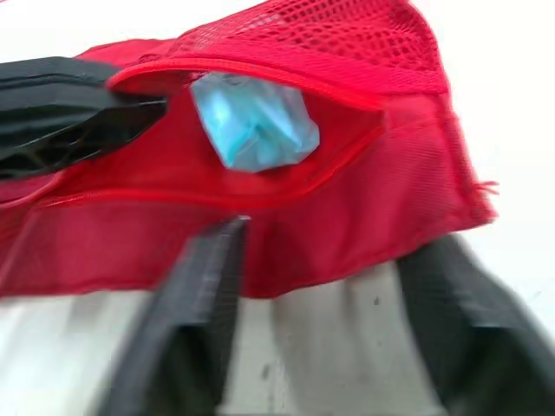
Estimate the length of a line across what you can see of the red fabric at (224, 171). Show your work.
Real size ≈ 9.3 cm
Endpoints: (187, 32), (258, 296)
Size in the image = √((258 − 187)² + (296 − 32)²) = 273 px
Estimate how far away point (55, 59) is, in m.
0.103
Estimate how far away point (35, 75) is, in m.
0.097
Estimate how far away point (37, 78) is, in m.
0.097
